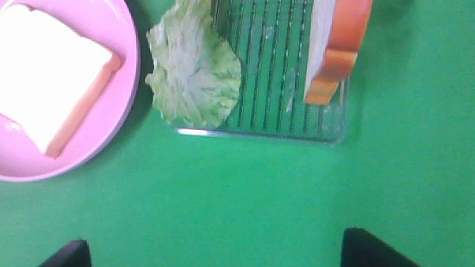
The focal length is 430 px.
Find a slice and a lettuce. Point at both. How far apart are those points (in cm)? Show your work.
Slice: pixel (39, 73), depth ≈ 38.3 cm
Lettuce: pixel (194, 82), depth ≈ 35.2 cm
Offset in the image plane ≈ 13.9 cm
Depth offset = 38.3 − 35.2 = 3.1 cm
Distance = √(offset in the image plane² + depth offset²) = √(13.9² + 3.1²) = 14.2 cm
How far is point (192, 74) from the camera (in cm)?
35.1
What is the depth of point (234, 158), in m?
0.362
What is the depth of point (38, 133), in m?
0.381
